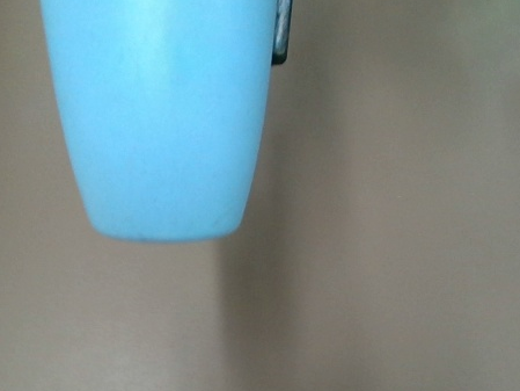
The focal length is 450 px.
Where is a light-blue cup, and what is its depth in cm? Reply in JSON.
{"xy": [160, 59], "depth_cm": 14.8}
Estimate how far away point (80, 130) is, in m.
0.167
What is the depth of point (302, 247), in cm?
49.3
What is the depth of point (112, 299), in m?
0.464
